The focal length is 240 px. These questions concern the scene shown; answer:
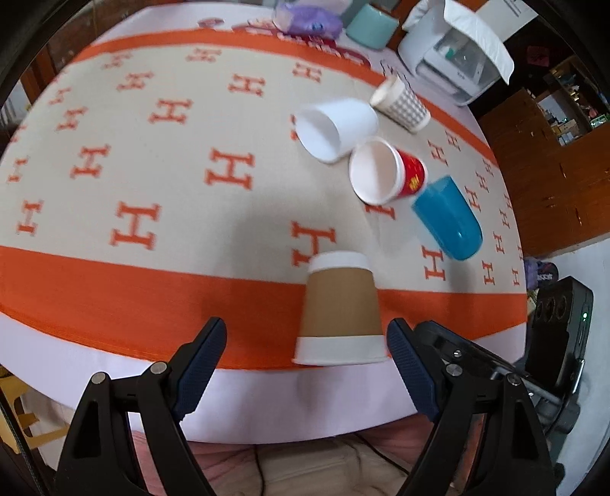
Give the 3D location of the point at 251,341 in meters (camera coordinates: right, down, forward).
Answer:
(-0.043, 0.069, 0.185)

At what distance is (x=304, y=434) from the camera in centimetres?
17.9

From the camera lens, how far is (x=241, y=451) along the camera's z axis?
20.8 centimetres

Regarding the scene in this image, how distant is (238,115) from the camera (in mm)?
229

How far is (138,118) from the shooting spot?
186mm

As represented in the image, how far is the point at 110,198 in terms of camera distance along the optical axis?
164 mm

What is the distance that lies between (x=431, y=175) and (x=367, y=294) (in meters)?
0.28

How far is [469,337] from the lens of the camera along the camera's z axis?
0.913 feet

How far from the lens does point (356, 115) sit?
0.711 feet

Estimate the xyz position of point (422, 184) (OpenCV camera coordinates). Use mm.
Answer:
(137, -87, 238)

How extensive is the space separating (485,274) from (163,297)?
0.47 metres

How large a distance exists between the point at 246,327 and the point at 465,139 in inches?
25.15

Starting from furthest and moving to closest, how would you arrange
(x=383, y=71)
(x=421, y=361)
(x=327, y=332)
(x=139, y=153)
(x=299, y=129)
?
(x=383, y=71) → (x=299, y=129) → (x=139, y=153) → (x=327, y=332) → (x=421, y=361)

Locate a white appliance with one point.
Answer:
[454,57]

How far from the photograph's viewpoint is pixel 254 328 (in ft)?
0.62

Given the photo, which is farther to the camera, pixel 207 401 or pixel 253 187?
pixel 253 187

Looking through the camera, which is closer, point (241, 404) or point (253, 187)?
point (241, 404)

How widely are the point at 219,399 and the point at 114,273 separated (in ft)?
0.46
